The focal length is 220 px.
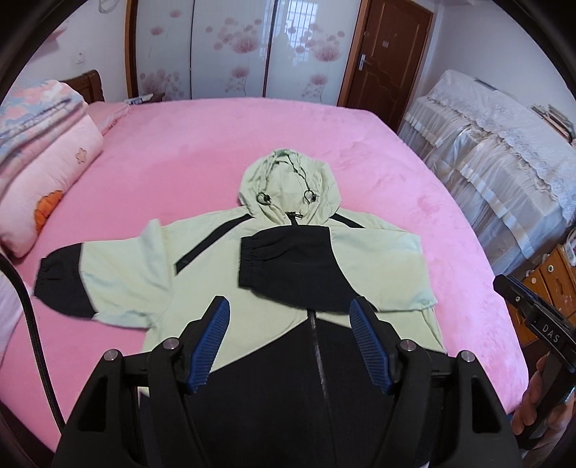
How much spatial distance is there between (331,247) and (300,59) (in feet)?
6.256

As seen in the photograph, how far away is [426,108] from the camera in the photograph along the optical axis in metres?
1.272

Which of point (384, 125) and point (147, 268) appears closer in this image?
point (147, 268)

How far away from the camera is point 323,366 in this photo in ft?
0.984

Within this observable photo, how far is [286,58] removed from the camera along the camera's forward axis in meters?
1.437

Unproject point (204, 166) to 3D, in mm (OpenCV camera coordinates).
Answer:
(-251, -236, 618)

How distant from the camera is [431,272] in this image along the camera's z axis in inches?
17.46

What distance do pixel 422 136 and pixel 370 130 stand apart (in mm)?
765

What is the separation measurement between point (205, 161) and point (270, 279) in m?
0.471

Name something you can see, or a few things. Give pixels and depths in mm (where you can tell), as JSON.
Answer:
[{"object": "jacket", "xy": [201, 259], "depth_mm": 397}, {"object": "wardrobe", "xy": [230, 47]}, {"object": "pink bed", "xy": [377, 151], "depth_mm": 825}]

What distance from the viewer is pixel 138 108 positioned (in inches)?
41.27

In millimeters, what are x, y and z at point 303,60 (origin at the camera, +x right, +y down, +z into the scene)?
(151, -1605, 1455)

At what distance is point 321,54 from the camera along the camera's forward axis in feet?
4.600

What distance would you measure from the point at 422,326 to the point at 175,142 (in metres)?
0.962

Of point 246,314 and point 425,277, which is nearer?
point 246,314

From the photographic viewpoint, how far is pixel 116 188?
52.3 cm

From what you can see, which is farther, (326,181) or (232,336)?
(326,181)

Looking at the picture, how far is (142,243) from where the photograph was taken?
39.1 centimetres
